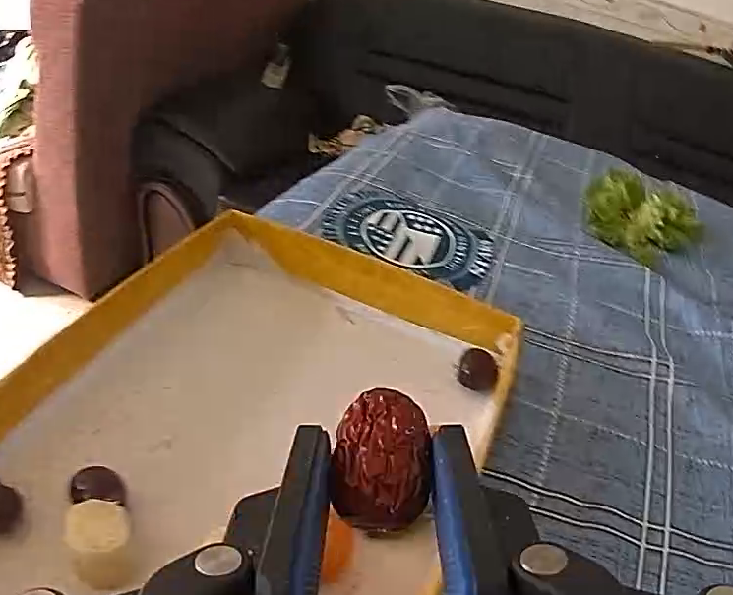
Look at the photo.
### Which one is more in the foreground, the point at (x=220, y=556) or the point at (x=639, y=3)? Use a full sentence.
Comparing the point at (x=220, y=556) with the point at (x=639, y=3), the nearer to the camera is the point at (x=220, y=556).

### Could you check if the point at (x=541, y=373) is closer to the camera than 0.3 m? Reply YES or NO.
NO.

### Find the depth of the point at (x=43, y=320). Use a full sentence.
The distance from the camera to the point at (x=43, y=320) is 1.48 m.

